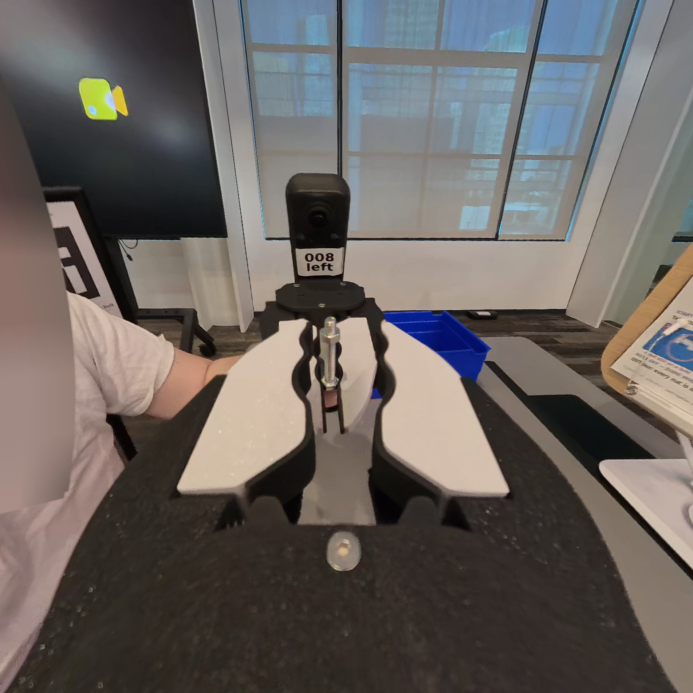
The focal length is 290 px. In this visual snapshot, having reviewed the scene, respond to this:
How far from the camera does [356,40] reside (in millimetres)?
2272

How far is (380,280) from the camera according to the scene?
3.009m

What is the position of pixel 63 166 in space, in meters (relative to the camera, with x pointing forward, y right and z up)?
(1.317, -1.275, 0.807)

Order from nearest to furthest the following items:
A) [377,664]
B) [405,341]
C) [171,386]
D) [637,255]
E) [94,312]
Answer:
1. [377,664]
2. [405,341]
3. [94,312]
4. [171,386]
5. [637,255]

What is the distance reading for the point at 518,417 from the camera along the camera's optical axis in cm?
51.6

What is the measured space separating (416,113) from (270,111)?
1228mm

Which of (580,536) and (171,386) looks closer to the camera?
(580,536)

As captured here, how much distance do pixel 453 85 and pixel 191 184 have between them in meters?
2.370

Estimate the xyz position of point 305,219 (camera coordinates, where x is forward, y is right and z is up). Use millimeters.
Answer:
(213, -30, 92)

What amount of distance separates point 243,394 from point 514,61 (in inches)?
139.38

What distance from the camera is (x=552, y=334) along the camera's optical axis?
2740mm

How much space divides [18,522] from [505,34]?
3.642 m

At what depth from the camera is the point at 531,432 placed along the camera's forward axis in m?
0.482

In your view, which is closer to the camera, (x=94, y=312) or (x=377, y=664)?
(x=377, y=664)

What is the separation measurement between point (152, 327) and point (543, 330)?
12.253ft

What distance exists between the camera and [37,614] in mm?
248

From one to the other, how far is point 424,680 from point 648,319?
1.630 feet

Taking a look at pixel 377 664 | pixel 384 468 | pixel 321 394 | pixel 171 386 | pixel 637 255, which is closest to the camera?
pixel 377 664

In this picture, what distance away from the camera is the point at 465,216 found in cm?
287.5

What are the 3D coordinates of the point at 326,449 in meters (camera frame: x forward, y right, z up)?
(0.448, -0.031, -0.157)

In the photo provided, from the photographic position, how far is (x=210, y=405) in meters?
0.081

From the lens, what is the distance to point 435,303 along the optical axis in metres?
3.143

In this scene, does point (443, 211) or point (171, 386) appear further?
point (443, 211)
